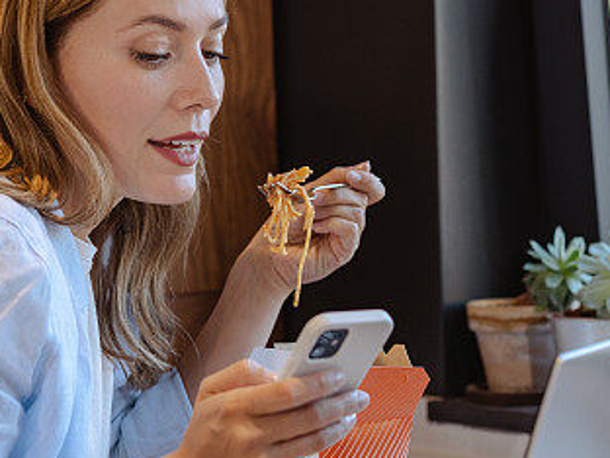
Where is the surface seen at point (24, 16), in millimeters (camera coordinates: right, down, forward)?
(-248, -188, 1310)

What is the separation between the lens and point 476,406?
6.12 ft

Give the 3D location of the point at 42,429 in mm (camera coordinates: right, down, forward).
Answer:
(-209, 160, 1180)

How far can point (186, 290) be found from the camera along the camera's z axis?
2.01 meters

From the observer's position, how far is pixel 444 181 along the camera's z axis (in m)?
1.94

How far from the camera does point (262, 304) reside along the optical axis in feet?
5.44

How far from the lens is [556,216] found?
2048 millimetres

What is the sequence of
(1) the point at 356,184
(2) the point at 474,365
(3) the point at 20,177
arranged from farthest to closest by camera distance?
(2) the point at 474,365 → (1) the point at 356,184 → (3) the point at 20,177

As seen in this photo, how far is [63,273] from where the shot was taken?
1279mm

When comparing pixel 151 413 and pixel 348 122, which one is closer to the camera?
pixel 151 413

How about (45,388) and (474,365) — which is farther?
(474,365)

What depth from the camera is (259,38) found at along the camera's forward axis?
83.1 inches

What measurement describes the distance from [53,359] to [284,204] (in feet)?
1.56

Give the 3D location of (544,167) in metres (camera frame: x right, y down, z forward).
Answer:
(0.34, -0.09, 2.06)

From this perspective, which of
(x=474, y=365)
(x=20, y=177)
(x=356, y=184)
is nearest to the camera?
(x=20, y=177)

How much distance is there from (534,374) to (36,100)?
0.82 meters

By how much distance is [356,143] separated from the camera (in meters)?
2.05

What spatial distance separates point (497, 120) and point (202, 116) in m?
0.74

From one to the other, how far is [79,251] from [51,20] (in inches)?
8.4

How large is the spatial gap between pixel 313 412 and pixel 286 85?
1.12 m

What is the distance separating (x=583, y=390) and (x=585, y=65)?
1.01 meters

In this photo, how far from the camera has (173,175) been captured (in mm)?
1379

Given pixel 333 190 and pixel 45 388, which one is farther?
pixel 333 190
